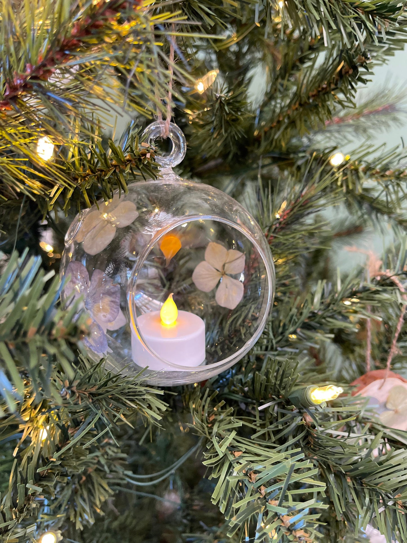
Which is at less depth: the flower petal inside globe at column 229, row 292 or the purple pressed flower at column 95, row 303?
The purple pressed flower.
Checking: how far is the led tea light candle from my camera right now?
26.3 centimeters.
Please compute the straight-line distance between the led tea light candle at column 169, row 338 and the purple pressed flower at column 95, row 303.
4.5 centimeters.
Is it point column 5, row 66 or point column 338, row 164 that's closer to the camera?
Point column 5, row 66.
Distance between point column 87, row 173 and the flower petal inside globe at column 229, row 292 please
10.5 centimeters.
What's the depth of point column 87, row 173 in this frame?
24.0 centimeters.
Tell me the distance from the viewpoint to point column 194, row 286.
31.8 centimeters.
